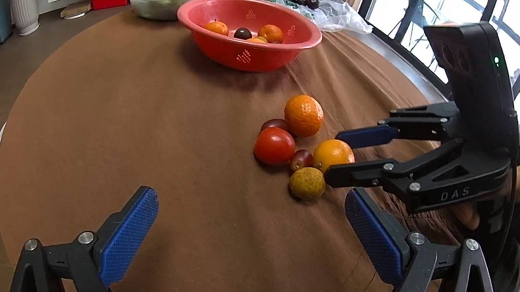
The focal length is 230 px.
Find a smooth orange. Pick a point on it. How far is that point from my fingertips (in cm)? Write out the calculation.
Where the fingertips would meet: at (250, 184), depth: about 13.1 cm
Smooth orange: at (304, 113), depth: about 19.6 cm
Ahead = object depth - fingertip depth = 19.6 - 13.1 = 6.5 cm
Right of the fingertips: about 4.7 cm
Down from the fingertips: about -4.5 cm
Total distance = sqrt(ahead^2 + right^2 + down^2) = sqrt(6.5^2 + 4.7^2 + (-4.5)^2) = 9.2 cm
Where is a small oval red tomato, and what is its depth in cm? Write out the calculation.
Pixel: (275, 145)
Edges: (264, 163), (284, 130)
Size in pixels = sqrt((284 - 264)^2 + (163 - 130)^2) = 39 px
Real size: about 3.0 cm
Depth = focal length * real size / size in pixels = 230 * 3.0 / 39 = 17.7 cm
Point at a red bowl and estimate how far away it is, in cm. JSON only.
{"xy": [238, 11], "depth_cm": 35.0}
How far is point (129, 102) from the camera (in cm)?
21.0
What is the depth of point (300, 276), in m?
0.13
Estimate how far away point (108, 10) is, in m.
1.49
